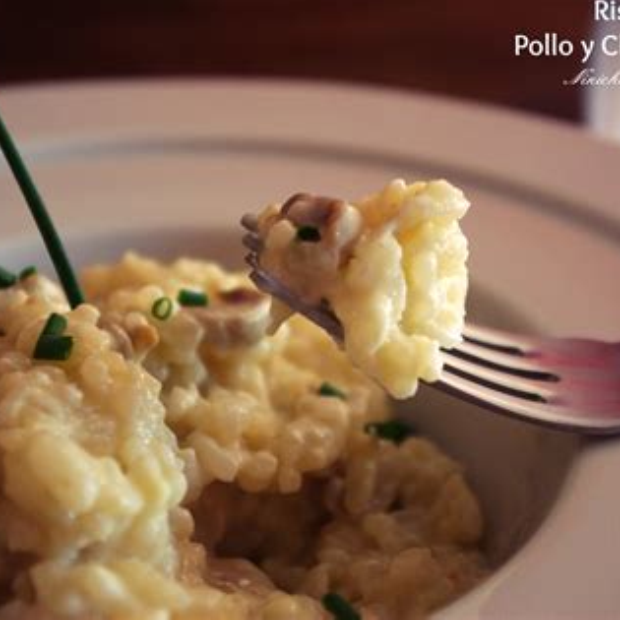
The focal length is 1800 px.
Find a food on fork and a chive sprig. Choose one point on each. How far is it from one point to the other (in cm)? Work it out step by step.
Food on fork: at (378, 272), depth ≈ 33.0 cm
Chive sprig: at (18, 172), depth ≈ 35.1 cm
Offset across the image ≈ 7.2 cm
Depth offset = 35.1 − 33.0 = 2.1 cm
Straight-line distance = √(offset across the image² + depth offset²) = √(7.2² + 2.1²) = 7.5 cm
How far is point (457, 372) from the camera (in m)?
0.362
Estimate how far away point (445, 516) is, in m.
0.378
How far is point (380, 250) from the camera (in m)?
0.330
